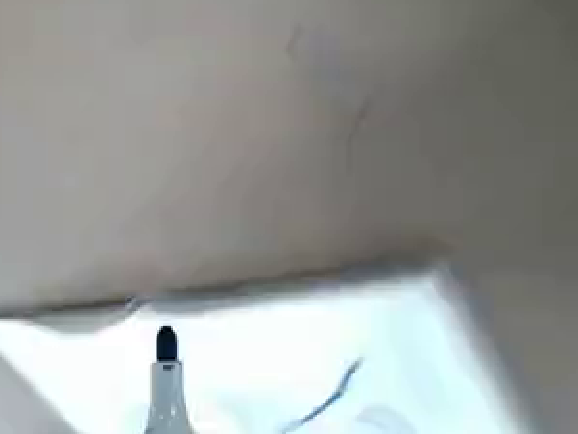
[request] Distance of pixel (x=237, y=333) from the lens?
A) 60.7 cm B) 29.4 cm
[reply] B
[request] what depth is pixel (x=379, y=290) at
A) 42.3 cm B) 24.8 cm
[reply] B
[request] Roughly how far is pixel (x=237, y=333) from pixel (x=527, y=250) in the actual scene?
A) 18.2 cm B) 41.8 cm C) 12.0 cm D) 27.6 cm
[reply] C
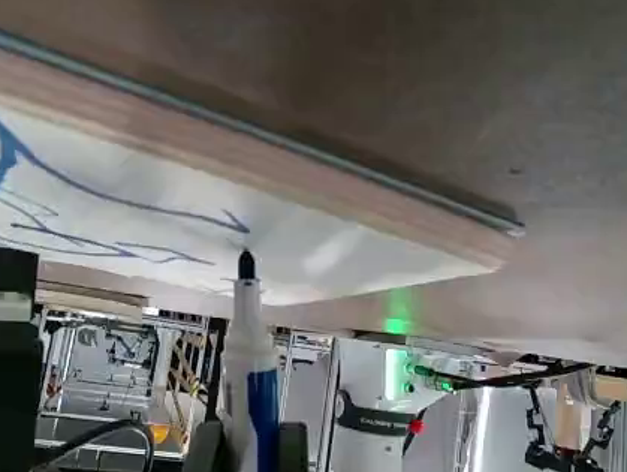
[request] Distance of the marker located at (x=244, y=375) from the lens?
A) 14.0 cm B) 7.1 cm
[reply] A
[request] what depth is pixel (x=138, y=261) at
A) 20.0 cm B) 10.1 cm C) 79.4 cm D) 39.9 cm
[reply] A
[request] Roughly how far is pixel (x=373, y=90) from the marker located at (x=244, y=375) in the actual scene?
A) 8.4 cm B) 13.4 cm
[reply] A
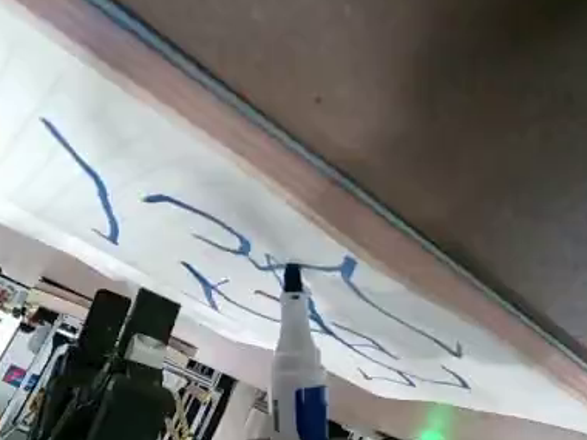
[request] Distance of the marker located at (x=294, y=374) from the lens?
A) 14.0 cm B) 25.7 cm C) 7.7 cm
[reply] A
[request] what depth is pixel (x=335, y=70) at
A) 7.6 cm B) 31.8 cm C) 3.7 cm D) 15.5 cm
[reply] A
[request] Roughly how far is pixel (x=431, y=79) from the marker located at (x=294, y=374) in the actual scene?
A) 17.5 cm B) 9.1 cm C) 4.7 cm D) 34.0 cm
[reply] B
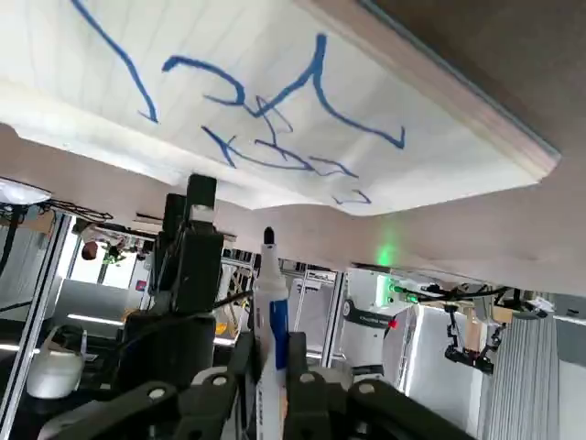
[request] Distance of pixel (x=188, y=68) from the lens?
A) 36.9 cm B) 11.8 cm C) 25.2 cm D) 17.2 cm
[reply] B
[request] what depth is the marker located at (x=270, y=308) at
A) 14.1 cm B) 26.4 cm C) 49.3 cm
[reply] A
[request] Roughly how far is pixel (x=84, y=77) from the marker located at (x=270, y=308) in the actual scene?
A) 5.6 cm B) 11.7 cm
[reply] B
